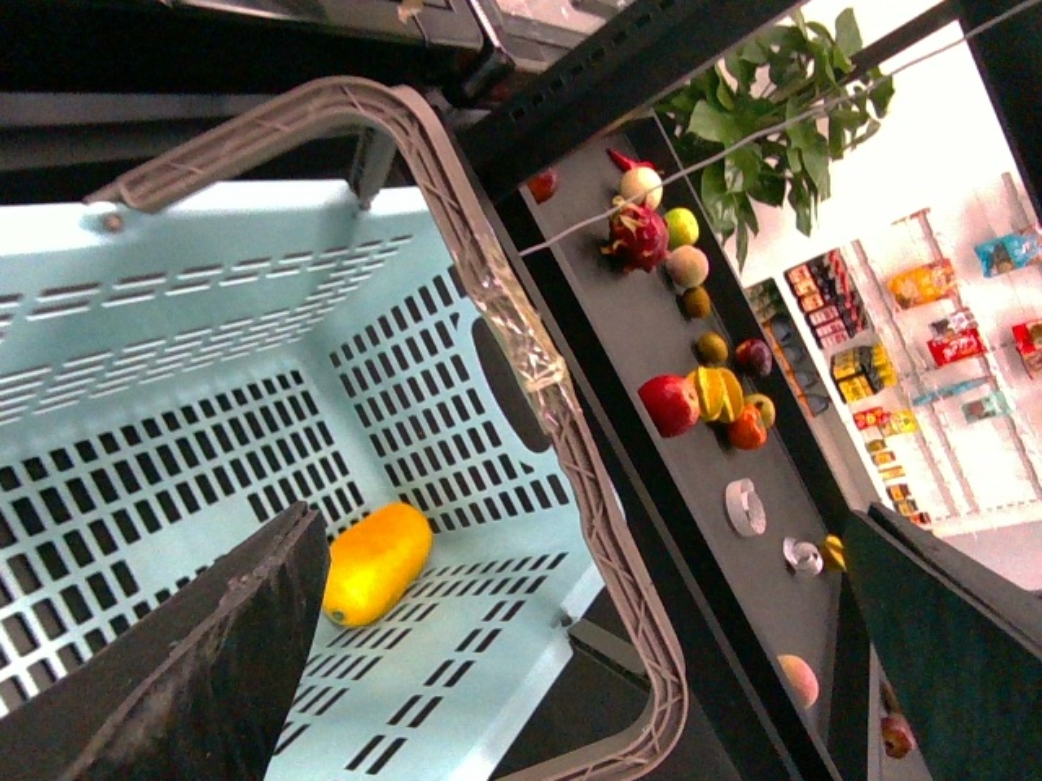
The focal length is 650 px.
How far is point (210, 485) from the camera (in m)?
0.443
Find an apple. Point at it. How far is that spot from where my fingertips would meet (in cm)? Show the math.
Where the fingertips would meet: at (586, 518), depth ≈ 10.2 cm
Apple: at (668, 394), depth ≈ 97.7 cm
Ahead = object depth - fingertip depth = 97.7 - 10.2 = 87.5 cm
Right of the fingertips ≈ 21.2 cm
Down from the fingertips ≈ -2.7 cm
Total distance = √(ahead² + right² + down²) = √(87.5² + 21.2² + (-2.7)²) = 90.1 cm
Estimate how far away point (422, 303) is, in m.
0.492
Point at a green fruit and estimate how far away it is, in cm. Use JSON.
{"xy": [681, 223], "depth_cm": 129.9}
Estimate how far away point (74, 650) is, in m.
0.358
